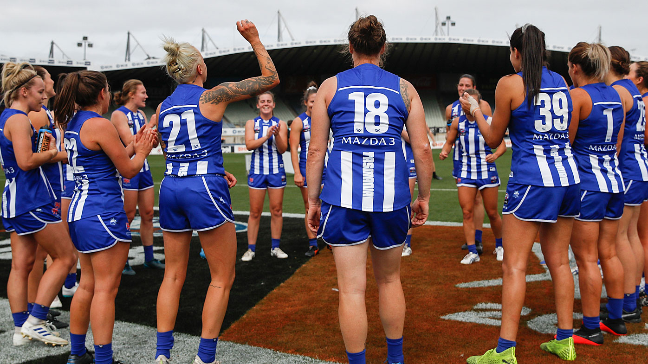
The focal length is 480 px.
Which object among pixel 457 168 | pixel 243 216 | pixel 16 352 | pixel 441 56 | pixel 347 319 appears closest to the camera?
pixel 347 319

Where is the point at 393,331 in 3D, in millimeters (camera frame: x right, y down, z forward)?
(412, 888, 2834)

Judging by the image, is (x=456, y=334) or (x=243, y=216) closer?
(x=456, y=334)

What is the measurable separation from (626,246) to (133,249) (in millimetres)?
5887

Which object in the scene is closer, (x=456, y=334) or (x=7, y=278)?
(x=456, y=334)

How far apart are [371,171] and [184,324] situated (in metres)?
2.34

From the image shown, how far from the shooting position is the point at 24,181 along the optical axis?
147 inches

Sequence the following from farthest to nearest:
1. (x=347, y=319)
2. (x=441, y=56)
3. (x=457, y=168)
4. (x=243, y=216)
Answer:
(x=441, y=56) → (x=243, y=216) → (x=457, y=168) → (x=347, y=319)

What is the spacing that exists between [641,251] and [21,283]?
5218 mm

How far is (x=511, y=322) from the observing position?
3057 mm

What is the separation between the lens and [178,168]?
303cm

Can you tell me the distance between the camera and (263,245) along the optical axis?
270 inches

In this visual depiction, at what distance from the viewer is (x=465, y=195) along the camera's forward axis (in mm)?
5895

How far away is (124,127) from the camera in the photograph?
4758mm

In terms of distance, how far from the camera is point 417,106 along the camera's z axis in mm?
2736

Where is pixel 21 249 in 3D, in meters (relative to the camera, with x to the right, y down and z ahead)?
(-2.43, 0.54, 3.83)

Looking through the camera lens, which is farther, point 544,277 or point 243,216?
point 243,216

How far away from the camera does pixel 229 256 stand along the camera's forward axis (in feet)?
10.3

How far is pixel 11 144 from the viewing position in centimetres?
368

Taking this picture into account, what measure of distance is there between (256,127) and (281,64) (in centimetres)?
3800

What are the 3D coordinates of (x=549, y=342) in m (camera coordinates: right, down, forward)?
(1.54, 1.10, 3.27)

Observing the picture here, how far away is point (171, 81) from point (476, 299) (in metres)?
3.27

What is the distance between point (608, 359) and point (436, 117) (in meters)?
45.0
